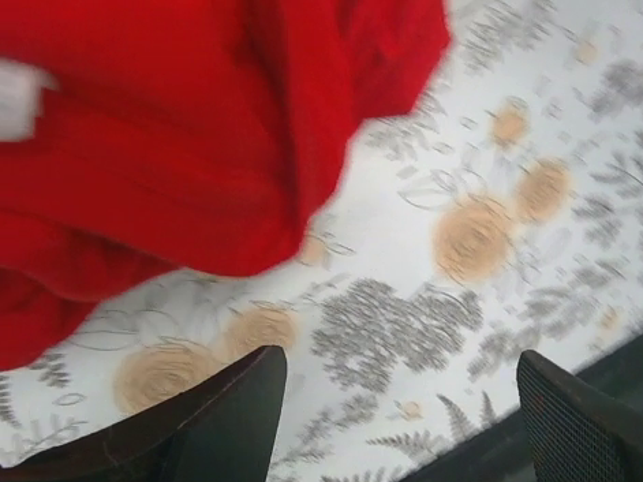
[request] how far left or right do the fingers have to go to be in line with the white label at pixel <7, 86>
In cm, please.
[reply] left 6.7 centimeters
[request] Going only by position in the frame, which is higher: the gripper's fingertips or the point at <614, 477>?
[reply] the gripper's fingertips
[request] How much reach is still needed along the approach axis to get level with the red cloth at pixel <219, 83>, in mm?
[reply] about 22 millimeters
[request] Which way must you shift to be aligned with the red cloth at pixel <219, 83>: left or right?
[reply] left
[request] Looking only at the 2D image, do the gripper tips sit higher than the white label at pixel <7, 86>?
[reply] no
